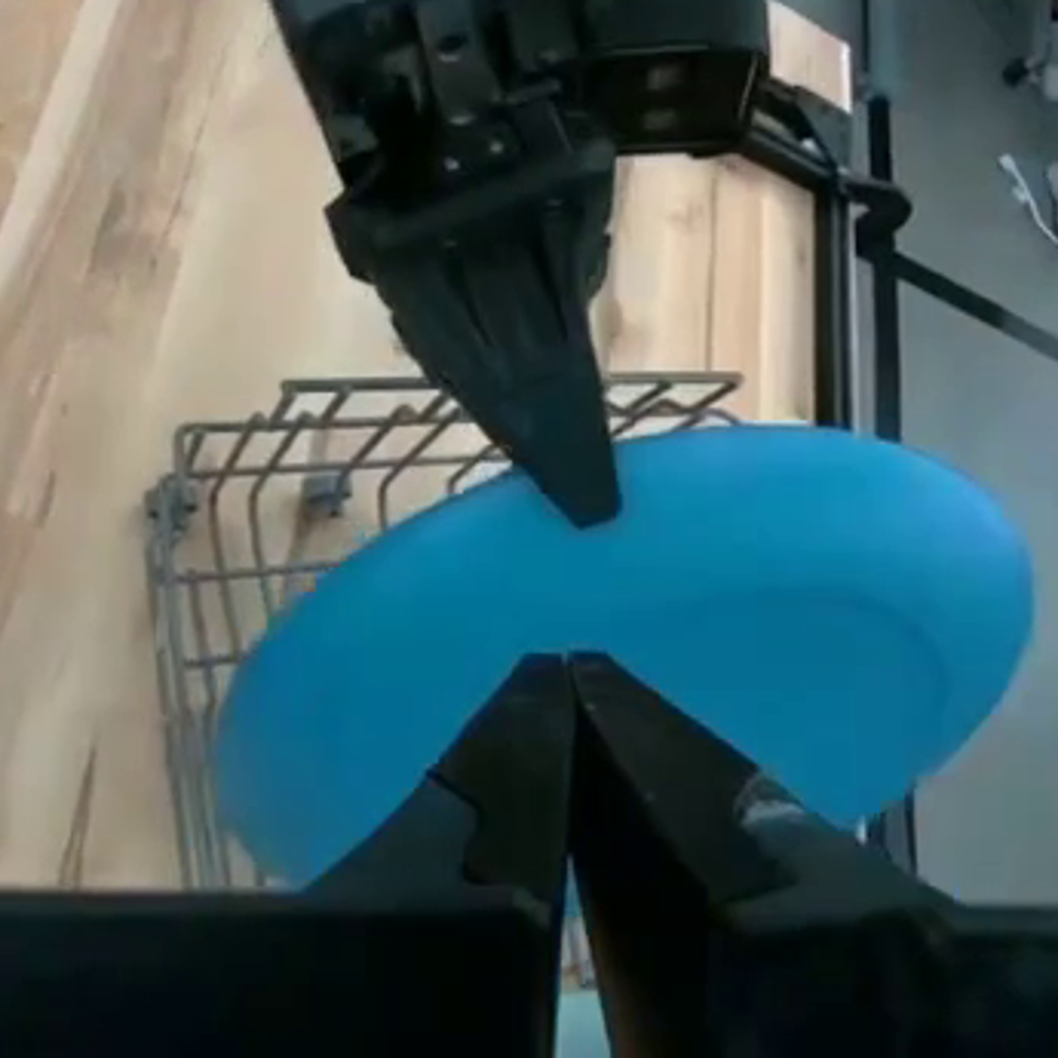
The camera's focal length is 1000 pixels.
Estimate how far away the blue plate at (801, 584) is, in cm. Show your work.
Physical span ≈ 21.5 cm
Opposite edges: (233, 686), (1031, 597)
Span in the image = sqrt((1031 - 233)^2 + (686 - 597)^2) = 803 px
Depth = focal length * physical span / span in the image = 1000 * 21.5 / 803 = 26.8 cm
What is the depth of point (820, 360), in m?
0.737
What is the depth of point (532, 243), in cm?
22.8
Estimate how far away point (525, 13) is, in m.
0.207
